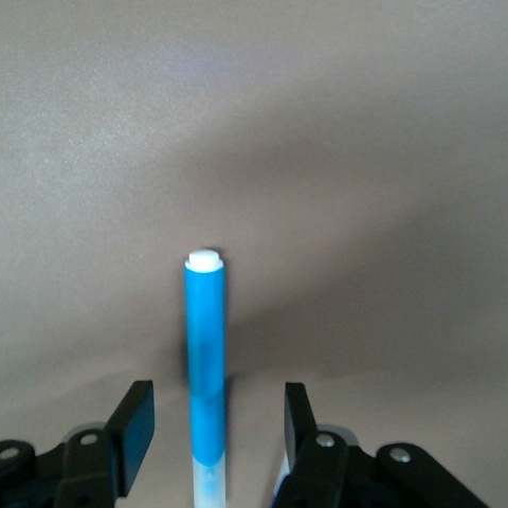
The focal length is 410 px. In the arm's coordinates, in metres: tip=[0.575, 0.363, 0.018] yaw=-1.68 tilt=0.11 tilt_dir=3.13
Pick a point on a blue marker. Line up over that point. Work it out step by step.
Blue marker: pixel (205, 350)
Going straight down, the gripper lands at: (223, 384)
Gap right in the picture: about -0.007 m
Gap up in the picture: about 0.017 m
Picture right, in the arm's axes = (cos(yaw), sin(yaw)) = (cos(-1.68), sin(-1.68)) = (-0.109, -0.994)
Picture up, in the arm's axes = (-sin(yaw), cos(yaw)) = (0.994, -0.109)
Move = gap right * picture right + gap up * picture up = -0.007 * (-0.109, -0.994) + 0.017 * (0.994, -0.109) = (0.018, 0.005) m
Goal = tip + move = (0.575, 0.363) + (0.018, 0.005) = (0.593, 0.368) m
Length of the move = sqrt(0.018^2 + 0.005^2) = 0.019 m
Lined up already (within 0.02 m)? 0.019 < 0.02, so yes
